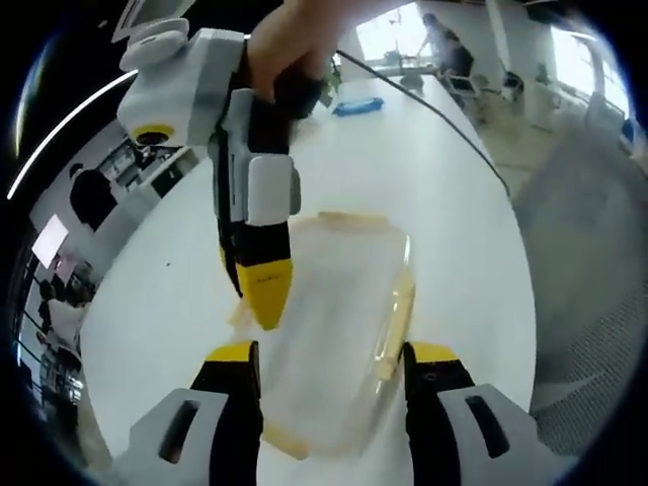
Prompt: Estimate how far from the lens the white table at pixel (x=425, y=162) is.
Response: About 34.6 cm

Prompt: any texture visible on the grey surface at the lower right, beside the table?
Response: Yes, it has a fine mesh-like or woven texture.

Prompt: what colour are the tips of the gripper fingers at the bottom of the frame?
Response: yellow

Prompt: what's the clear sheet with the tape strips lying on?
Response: the white table

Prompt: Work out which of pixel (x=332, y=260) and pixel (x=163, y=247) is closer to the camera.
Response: Pixel (x=332, y=260)

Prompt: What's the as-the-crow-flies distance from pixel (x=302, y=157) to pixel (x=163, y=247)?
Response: About 43.7 cm

